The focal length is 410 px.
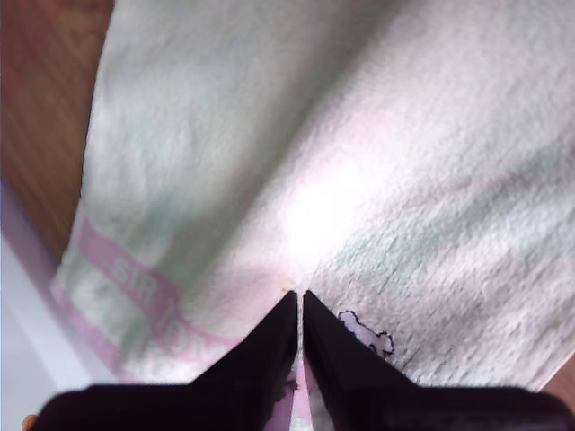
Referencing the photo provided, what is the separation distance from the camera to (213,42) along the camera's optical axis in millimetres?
166

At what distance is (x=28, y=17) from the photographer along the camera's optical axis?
0.727 feet

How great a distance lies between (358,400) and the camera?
0.062 metres

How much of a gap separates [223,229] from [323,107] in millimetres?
64

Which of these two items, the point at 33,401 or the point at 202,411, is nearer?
the point at 202,411

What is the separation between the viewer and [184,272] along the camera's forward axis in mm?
181

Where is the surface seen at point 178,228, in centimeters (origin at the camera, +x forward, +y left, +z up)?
(18.4, 5.2, -0.5)

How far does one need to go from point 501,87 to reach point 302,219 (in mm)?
76

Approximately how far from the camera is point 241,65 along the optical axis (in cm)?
16.2

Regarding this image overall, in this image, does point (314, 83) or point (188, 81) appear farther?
point (188, 81)

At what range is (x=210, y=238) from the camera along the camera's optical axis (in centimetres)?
17.2

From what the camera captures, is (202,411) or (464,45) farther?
(464,45)

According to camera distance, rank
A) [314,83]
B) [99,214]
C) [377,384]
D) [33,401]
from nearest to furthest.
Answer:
[377,384]
[314,83]
[99,214]
[33,401]

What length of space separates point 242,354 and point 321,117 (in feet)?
0.279

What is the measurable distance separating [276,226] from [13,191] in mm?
188

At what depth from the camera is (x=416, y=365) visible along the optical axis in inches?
5.46

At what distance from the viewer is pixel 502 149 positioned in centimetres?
12.2

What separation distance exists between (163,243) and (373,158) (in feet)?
0.350

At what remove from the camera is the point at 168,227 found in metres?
0.187

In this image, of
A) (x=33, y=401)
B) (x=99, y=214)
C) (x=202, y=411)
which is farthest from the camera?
(x=33, y=401)

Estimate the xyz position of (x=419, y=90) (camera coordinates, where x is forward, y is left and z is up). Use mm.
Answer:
(128, -39, 40)

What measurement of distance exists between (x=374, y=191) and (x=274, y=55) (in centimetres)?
6.5

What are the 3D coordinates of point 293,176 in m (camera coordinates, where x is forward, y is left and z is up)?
(0.147, 0.000, 0.015)
